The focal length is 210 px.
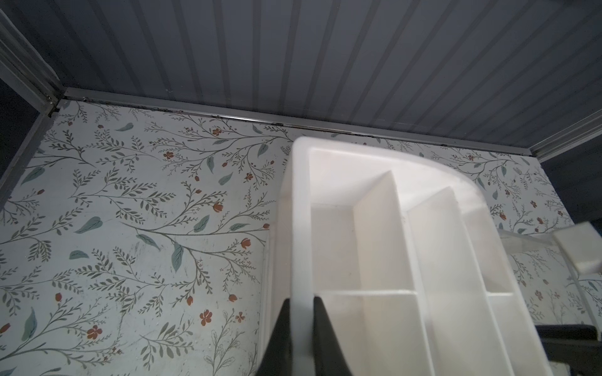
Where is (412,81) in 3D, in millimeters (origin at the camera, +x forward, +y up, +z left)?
(419, 196, -221)

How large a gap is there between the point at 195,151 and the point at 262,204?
5.99 inches

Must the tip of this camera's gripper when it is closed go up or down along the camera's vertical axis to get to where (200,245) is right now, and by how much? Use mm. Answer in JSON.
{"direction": "down", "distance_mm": 34}

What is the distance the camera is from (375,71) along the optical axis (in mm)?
398

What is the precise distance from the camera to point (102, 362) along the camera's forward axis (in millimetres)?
250

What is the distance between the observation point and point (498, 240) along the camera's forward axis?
6.02 inches

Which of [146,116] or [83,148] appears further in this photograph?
[146,116]

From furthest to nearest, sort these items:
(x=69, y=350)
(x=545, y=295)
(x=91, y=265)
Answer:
1. (x=545, y=295)
2. (x=91, y=265)
3. (x=69, y=350)

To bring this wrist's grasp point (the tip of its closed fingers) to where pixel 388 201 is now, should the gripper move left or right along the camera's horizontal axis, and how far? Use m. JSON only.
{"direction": "right", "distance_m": 0.065}

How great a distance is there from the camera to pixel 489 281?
0.494 ft

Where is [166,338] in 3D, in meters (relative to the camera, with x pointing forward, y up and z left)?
(0.270, -0.184, 0.173)

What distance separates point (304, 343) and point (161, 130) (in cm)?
42.8

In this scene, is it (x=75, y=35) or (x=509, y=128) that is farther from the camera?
(x=509, y=128)

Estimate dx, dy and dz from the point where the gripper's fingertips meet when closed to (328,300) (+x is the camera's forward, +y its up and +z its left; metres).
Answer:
(0.065, -0.031, -0.021)

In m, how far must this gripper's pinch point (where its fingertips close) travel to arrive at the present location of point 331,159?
0.083

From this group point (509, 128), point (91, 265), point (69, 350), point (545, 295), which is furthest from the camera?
point (509, 128)

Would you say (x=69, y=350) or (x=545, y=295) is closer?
(x=69, y=350)

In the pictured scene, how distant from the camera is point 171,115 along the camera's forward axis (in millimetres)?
402

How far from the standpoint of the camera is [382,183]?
6.38 inches

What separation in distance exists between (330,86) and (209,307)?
0.414m

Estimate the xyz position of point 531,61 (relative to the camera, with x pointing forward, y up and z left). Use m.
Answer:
(0.390, 0.217, -0.429)

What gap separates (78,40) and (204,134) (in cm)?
22.7

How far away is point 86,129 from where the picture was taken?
35.8 cm

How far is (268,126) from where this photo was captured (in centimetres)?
43.9

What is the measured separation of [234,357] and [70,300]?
21.9cm

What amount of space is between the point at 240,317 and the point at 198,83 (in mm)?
395

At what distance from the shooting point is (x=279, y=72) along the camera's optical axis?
39.4cm
